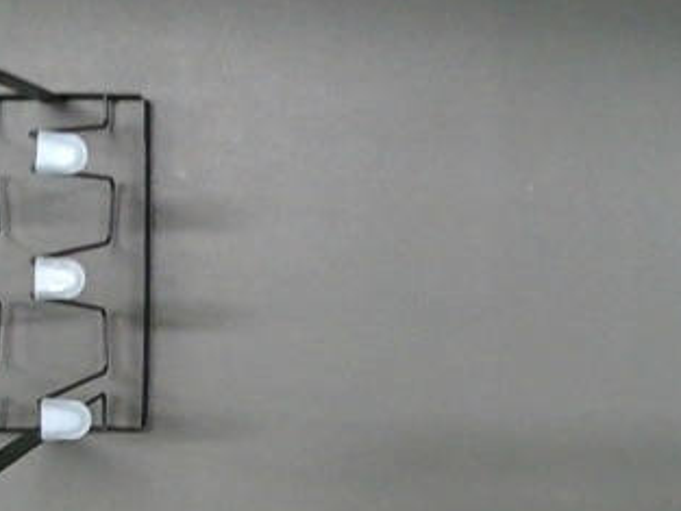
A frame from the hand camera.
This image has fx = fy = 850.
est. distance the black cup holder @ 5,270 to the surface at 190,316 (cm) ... 13.1
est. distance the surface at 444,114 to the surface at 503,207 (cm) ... 7.3
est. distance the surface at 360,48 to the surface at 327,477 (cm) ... 28.9
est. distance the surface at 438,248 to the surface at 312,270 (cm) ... 8.6
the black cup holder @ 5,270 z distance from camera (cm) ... 57.0
